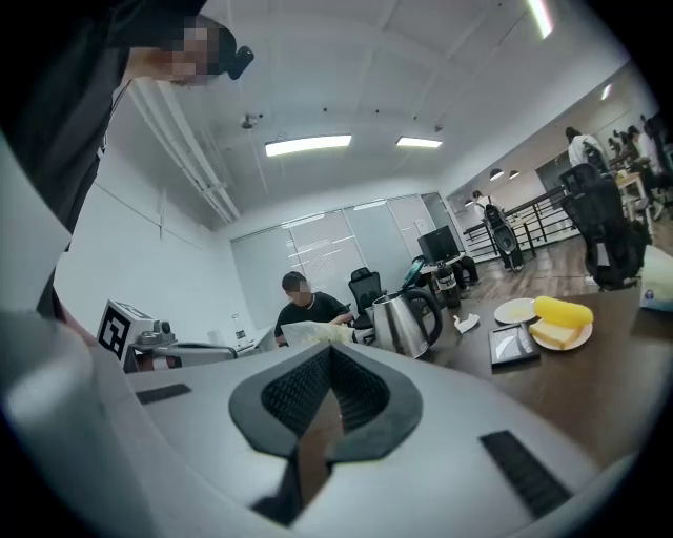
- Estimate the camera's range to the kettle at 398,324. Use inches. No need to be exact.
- 17 in
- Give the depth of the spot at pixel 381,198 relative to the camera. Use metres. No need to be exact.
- 3.31 m
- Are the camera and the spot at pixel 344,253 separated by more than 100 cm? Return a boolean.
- true
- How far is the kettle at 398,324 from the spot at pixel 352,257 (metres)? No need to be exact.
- 2.52 m
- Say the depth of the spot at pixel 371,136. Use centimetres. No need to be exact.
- 282 cm
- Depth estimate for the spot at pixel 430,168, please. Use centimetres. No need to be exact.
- 399 cm
